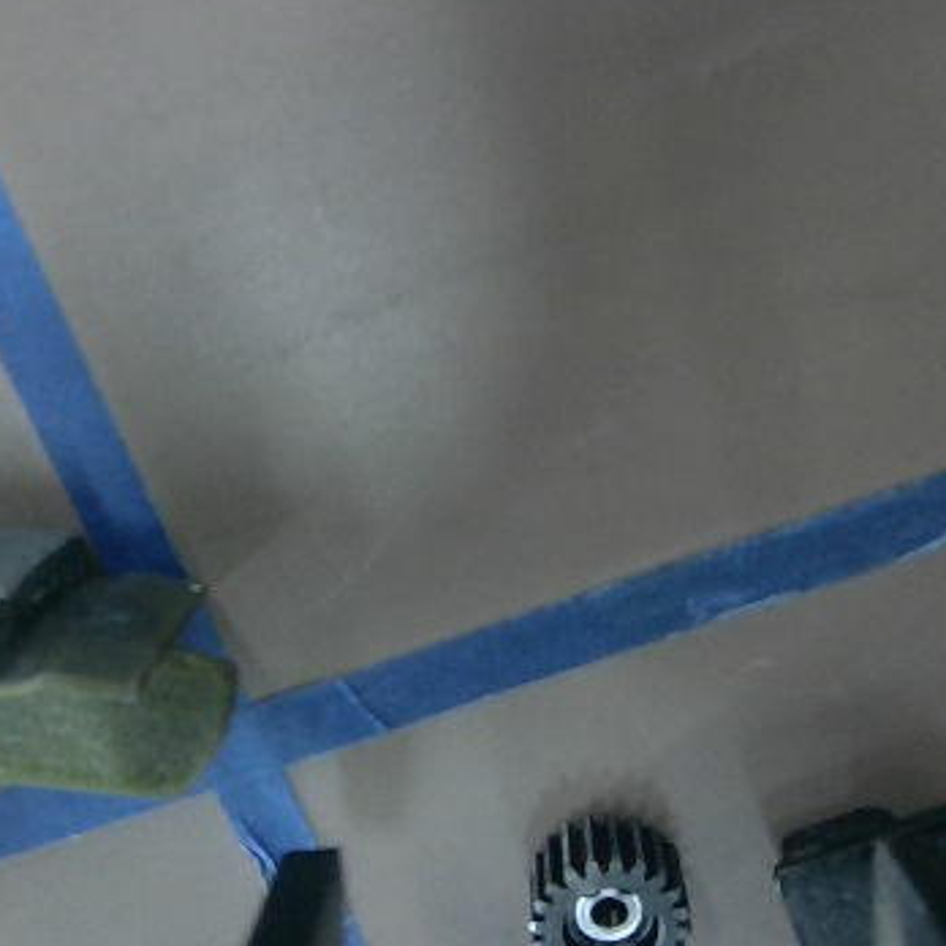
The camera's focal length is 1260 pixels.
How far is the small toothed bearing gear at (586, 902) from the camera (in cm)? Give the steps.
True span ≈ 2.1 cm
Opposite edges: (531, 902), (686, 902)
Apparent span = 686 - 531 = 155 px
Depth = focal length * true span / apparent span = 1260 * 2.1 / 155 = 17.1 cm
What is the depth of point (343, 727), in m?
0.172
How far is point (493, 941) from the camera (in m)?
0.181
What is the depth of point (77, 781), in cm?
15.5
